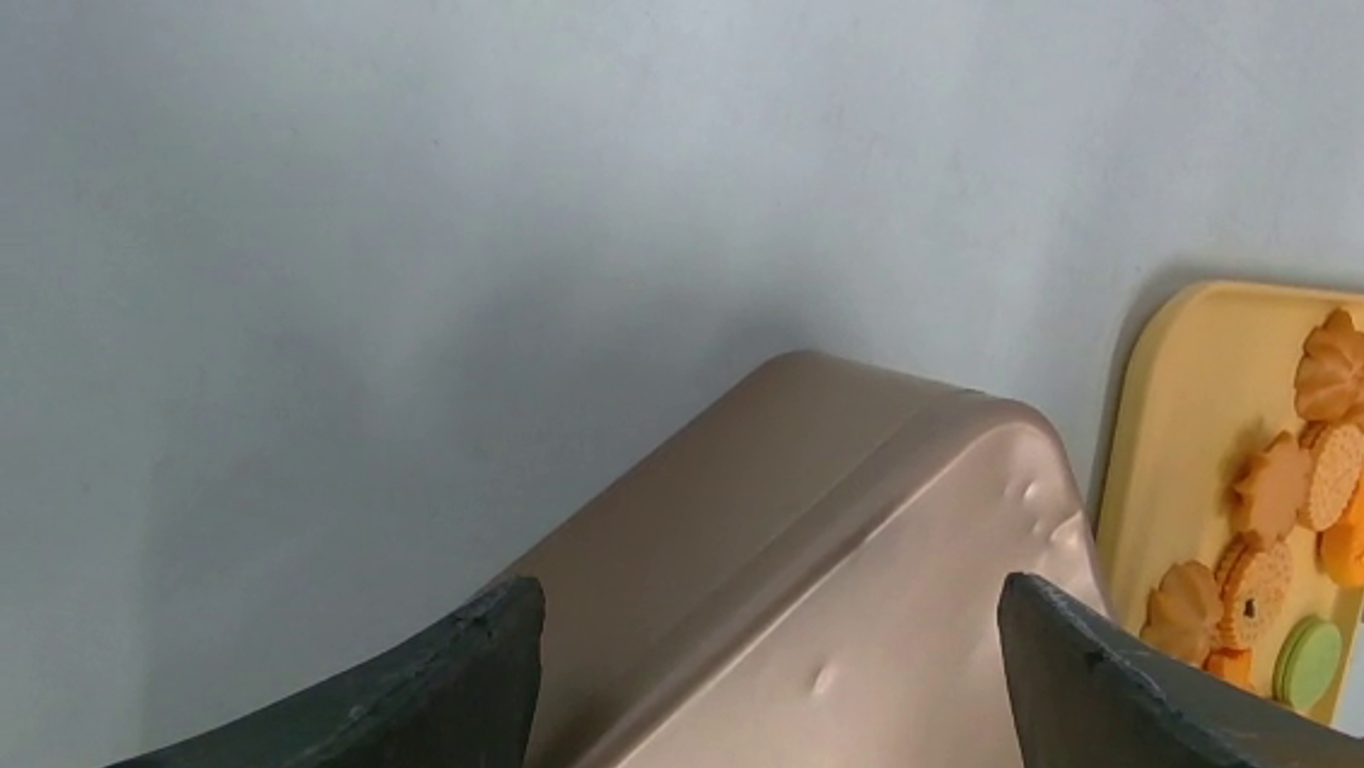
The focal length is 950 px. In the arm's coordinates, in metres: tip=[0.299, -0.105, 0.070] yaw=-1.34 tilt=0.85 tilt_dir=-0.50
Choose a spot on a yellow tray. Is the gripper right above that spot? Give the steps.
Yellow tray: pixel (1215, 358)
Going straight down, the gripper lands at: (763, 594)
Gap right in the image ≈ 0.233 m
Gap up in the image ≈ 0.009 m
Image right, in the arm's axes = (cos(yaw), sin(yaw)) = (cos(-1.34), sin(-1.34)) = (0.229, -0.973)
Image up, in the arm's axes = (-sin(yaw), cos(yaw)) = (0.973, 0.229)
Move = gap right × image right + gap up × image up = 0.233 × (0.229, -0.973) + 0.009 × (0.973, 0.229) = (0.062, -0.225) m
Goal = tip + move = (0.299, -0.105) + (0.062, -0.225) = (0.361, -0.330) m
Distance to move = √(0.062² + (-0.225)²) = 0.233 m
Lined up (within 0.02 m)? 0.233 ≥ 0.02, so no
